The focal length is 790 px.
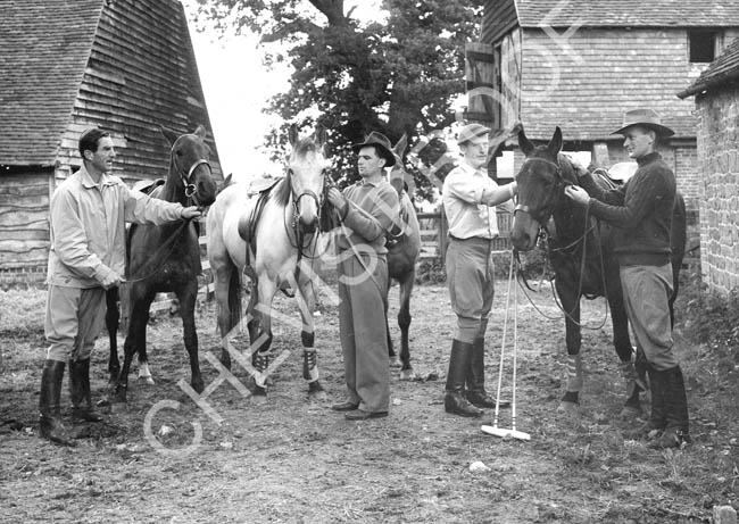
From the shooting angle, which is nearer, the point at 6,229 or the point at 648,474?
the point at 648,474

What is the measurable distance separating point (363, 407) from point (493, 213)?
2110 millimetres

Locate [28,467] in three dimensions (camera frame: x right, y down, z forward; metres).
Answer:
(-2.45, 1.48, 5.70)

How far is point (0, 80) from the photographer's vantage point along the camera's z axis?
17.9 meters

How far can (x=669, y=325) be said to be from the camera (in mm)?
5984

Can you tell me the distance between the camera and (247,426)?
682cm

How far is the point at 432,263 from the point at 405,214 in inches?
425

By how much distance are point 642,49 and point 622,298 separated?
1776cm

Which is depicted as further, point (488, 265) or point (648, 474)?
point (488, 265)

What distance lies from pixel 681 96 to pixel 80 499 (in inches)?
440

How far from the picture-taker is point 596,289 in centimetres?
702

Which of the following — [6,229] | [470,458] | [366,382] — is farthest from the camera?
[6,229]

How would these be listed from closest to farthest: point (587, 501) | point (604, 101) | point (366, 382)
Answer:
point (587, 501), point (366, 382), point (604, 101)

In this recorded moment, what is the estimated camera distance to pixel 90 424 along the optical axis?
668 cm

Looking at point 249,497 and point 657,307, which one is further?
point 657,307

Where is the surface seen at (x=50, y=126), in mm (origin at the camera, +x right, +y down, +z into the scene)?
(-6725, -2853, 16719)

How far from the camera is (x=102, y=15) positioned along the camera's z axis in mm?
18750

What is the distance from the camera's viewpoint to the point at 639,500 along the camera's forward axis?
4.79 m

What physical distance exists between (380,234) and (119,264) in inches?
88.1

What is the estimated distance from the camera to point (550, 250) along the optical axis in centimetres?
690

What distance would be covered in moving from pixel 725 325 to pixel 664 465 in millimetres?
4842

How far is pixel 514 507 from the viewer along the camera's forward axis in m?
4.75

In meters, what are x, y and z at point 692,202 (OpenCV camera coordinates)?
(8.18, -1.49, 20.05)
